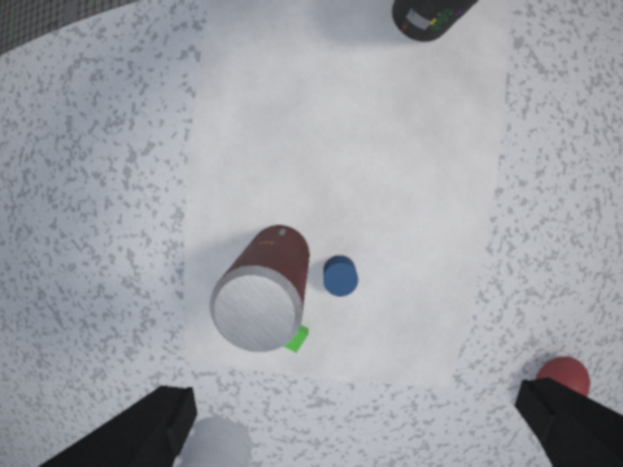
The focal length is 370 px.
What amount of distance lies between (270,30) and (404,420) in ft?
1.357

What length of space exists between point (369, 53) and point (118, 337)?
377mm

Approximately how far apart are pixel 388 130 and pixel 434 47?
0.291ft

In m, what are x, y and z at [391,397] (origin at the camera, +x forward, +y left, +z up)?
(0.360, -0.084, -0.172)

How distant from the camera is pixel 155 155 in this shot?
1.039 feet

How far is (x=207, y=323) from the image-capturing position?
1.140 ft

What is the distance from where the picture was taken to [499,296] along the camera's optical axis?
0.335 m

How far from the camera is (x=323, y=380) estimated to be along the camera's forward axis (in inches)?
14.07

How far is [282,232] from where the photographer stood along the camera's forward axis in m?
0.289

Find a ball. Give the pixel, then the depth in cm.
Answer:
(567,372), 29.9 cm

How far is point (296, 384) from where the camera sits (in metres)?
0.359

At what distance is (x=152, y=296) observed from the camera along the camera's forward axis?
0.345 metres

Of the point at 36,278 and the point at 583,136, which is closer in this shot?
the point at 583,136

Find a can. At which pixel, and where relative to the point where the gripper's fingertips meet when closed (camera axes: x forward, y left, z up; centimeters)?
(264, 291), offset (9.9, 4.0, 1.9)

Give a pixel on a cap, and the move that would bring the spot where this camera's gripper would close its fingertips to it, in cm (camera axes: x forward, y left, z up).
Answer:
(340, 275), offset (20.7, -0.9, 1.5)

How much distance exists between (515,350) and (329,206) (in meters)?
0.254

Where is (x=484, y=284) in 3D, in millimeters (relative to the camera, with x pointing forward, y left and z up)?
(332, -167, -50)

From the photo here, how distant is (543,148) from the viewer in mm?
304

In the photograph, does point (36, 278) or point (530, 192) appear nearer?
point (530, 192)

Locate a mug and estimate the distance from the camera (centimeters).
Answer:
(216, 445), 32.8 centimeters
